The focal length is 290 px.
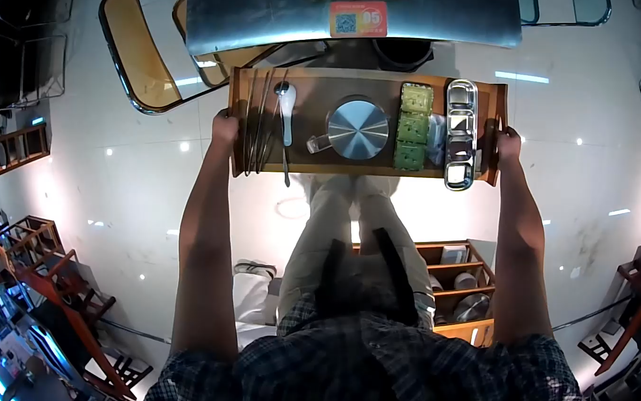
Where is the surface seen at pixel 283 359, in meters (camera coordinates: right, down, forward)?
(-0.036, 0.144, 0.233)

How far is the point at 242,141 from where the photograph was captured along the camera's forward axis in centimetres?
65.3

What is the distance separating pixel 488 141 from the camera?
63.0 cm

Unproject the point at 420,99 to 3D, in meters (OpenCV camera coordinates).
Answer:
(0.228, -0.230, 0.606)

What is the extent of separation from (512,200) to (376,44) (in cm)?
77.9

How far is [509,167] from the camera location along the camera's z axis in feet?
1.549

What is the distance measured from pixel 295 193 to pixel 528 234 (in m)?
1.166

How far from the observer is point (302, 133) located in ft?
2.169

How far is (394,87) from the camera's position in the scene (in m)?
0.602

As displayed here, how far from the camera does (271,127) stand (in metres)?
0.665

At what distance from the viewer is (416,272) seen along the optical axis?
23.18 inches

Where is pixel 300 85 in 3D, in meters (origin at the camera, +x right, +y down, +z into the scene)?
(-0.048, -0.259, 0.618)

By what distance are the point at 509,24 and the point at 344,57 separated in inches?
32.26

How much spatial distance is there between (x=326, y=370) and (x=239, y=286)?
1.323 metres

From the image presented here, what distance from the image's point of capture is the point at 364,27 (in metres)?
0.523

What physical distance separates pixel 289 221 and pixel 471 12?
1281mm

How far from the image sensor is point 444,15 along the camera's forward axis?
494 mm
